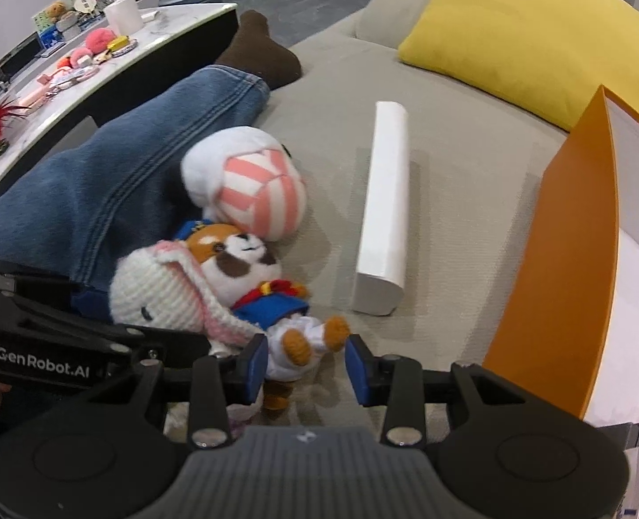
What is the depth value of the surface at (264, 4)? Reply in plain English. It's roughly 181.0 cm from the lens.
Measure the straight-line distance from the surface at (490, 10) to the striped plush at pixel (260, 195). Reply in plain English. Best guess: 40.4 cm.
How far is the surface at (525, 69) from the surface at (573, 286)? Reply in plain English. Estimated: 32.0 cm.
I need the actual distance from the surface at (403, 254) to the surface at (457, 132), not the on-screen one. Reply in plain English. Straight line: 22.5 cm.
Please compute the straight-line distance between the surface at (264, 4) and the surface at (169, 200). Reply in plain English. Approximately 237.7 cm.
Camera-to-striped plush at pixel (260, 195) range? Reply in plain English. 19.6 cm.
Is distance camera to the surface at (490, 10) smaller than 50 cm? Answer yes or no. yes
